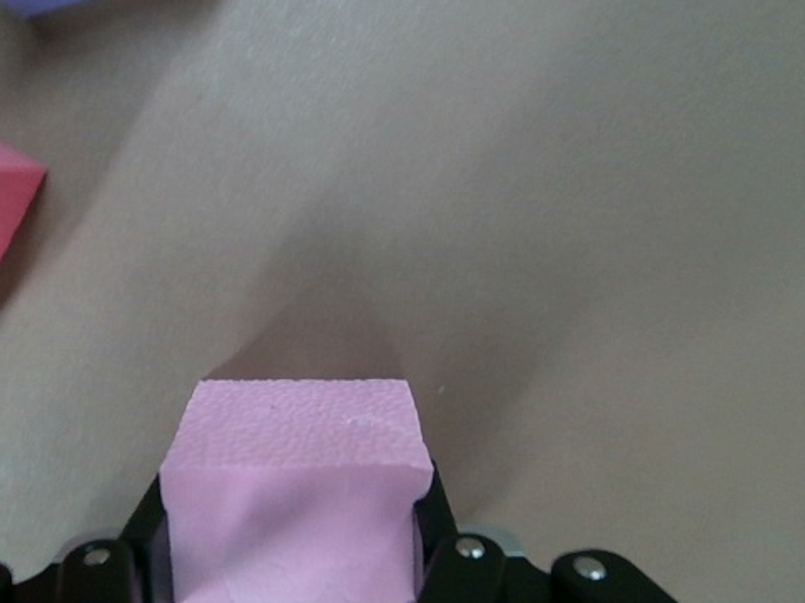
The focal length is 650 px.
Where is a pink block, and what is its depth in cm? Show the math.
Location: (294, 478)
Edge pixels: (169, 516), (411, 516)
Apparent size = 411 - 169 = 242 px
Actual size ≈ 4.9 cm
Distance from the camera = focal length * actual size / apparent size = 650 * 4.9 / 242 = 13.2 cm
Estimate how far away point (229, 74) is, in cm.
17.5
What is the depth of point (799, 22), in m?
0.179
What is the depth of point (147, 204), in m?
0.178
